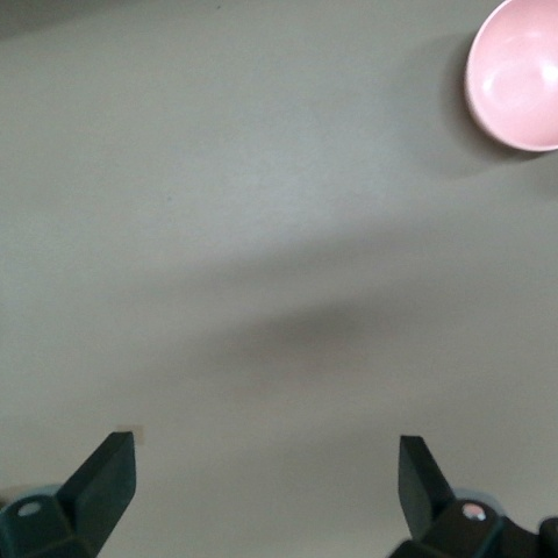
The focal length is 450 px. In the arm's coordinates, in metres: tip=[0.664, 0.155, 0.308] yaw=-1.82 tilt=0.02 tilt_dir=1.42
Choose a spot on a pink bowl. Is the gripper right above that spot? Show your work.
Pink bowl: at (546, 58)
Going straight down, the gripper lands at: (293, 302)
Offset right in the picture ≈ 0.242 m
Offset up in the picture ≈ 0.232 m
Picture right, in the arm's axes = (cos(yaw), sin(yaw)) = (cos(-1.82), sin(-1.82)) = (-0.247, -0.969)
Picture up, in the arm's axes = (-sin(yaw), cos(yaw)) = (0.969, -0.247)
Move = offset right × picture right + offset up × picture up = 0.242 × (-0.247, -0.969) + 0.232 × (0.969, -0.247) = (0.165, -0.292) m
Goal = tip + move = (0.664, 0.155) + (0.165, -0.292) = (0.829, -0.137) m
Distance to move = √(0.165² + (-0.292)²) = 0.335 m
Lined up (within 0.02 m)? 0.335 ≥ 0.02, so no
